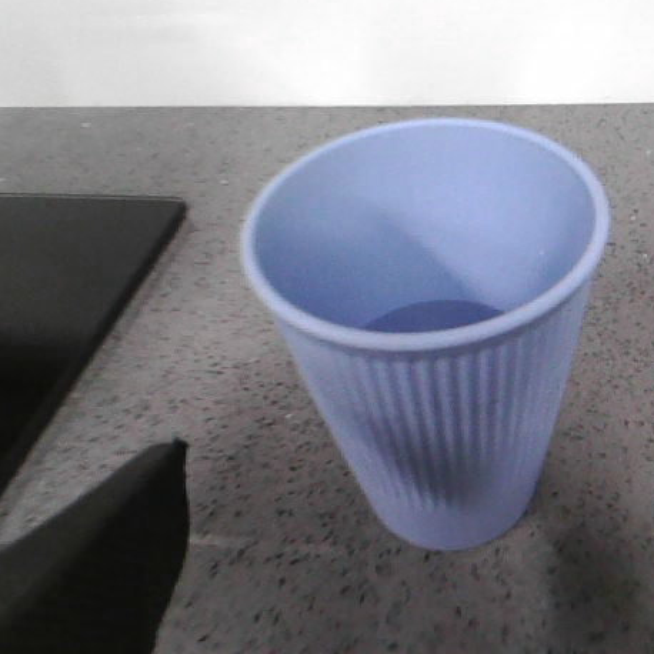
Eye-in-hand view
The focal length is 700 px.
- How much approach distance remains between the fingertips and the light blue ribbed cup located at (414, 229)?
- 93 mm along the approach axis.
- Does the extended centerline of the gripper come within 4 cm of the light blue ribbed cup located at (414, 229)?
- yes
